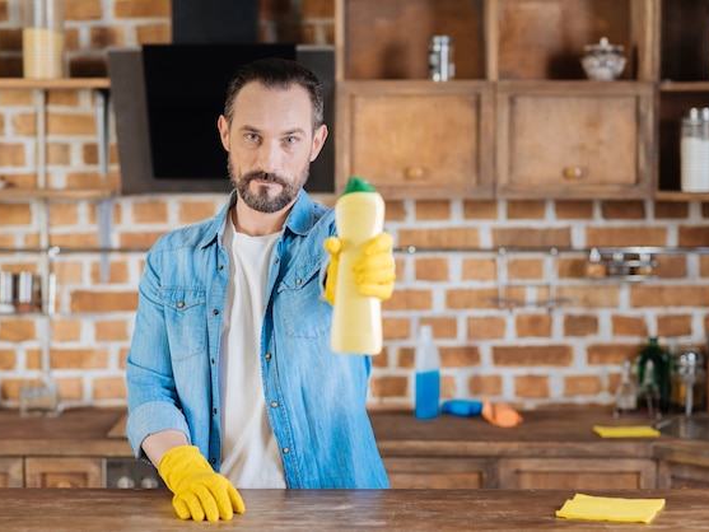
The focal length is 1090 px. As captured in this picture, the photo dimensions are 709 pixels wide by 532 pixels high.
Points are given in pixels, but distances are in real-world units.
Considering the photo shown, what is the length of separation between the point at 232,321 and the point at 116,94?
1378 millimetres

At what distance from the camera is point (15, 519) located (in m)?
1.73

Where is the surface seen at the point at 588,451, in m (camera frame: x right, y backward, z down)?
(0.63, -2.94, 0.50)

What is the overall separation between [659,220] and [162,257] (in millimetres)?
1884

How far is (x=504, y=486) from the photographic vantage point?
297cm

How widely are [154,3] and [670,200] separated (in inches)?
67.7

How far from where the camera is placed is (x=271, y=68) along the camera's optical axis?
2.01 metres

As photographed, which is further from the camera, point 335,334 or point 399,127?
point 399,127

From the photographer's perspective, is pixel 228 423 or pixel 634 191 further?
pixel 634 191

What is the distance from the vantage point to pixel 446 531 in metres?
1.67

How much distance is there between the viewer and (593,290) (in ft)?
11.4

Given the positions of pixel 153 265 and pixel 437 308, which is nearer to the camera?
pixel 153 265

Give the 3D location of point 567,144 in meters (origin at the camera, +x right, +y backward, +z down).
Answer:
(0.62, -3.17, -0.35)

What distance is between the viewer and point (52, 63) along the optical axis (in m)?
3.24

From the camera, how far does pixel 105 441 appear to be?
2938mm

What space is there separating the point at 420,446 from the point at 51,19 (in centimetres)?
167

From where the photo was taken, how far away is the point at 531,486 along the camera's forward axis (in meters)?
2.97

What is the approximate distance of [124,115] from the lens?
3.24 m

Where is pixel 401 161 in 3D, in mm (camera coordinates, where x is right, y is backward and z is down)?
(137, -3153, -305)

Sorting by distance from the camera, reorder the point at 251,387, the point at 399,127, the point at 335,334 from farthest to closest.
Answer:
the point at 399,127 → the point at 251,387 → the point at 335,334

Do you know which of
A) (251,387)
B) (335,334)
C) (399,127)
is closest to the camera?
(335,334)

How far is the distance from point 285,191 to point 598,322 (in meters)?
1.76

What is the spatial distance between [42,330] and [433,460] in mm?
1344
